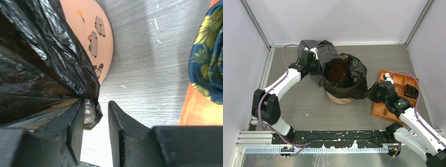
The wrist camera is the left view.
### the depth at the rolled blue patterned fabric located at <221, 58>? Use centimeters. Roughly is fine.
17

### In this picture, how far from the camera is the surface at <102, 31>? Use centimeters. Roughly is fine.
22

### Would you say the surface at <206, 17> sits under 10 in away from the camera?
yes

